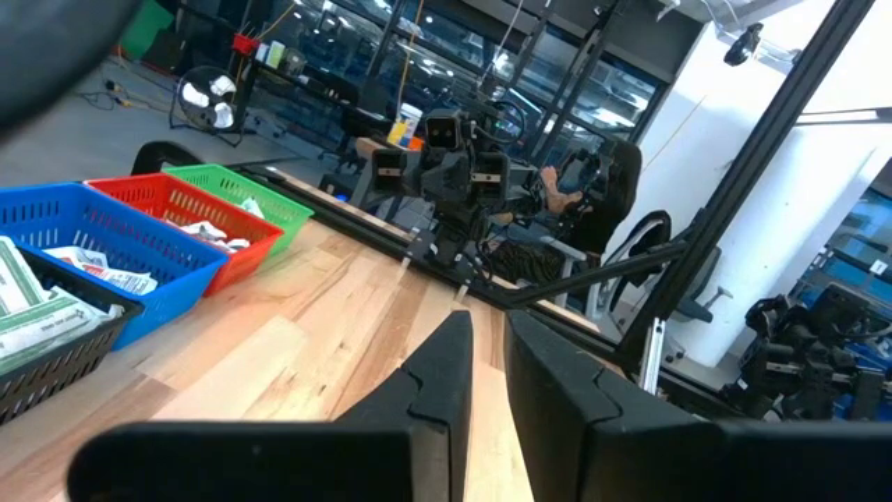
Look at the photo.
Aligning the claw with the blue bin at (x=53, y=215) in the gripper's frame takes 13.6 in to the left and 1.6 in down.
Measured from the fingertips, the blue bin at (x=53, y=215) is 17.3 in away.
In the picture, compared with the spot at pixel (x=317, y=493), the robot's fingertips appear higher.
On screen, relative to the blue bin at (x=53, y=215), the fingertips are lower.
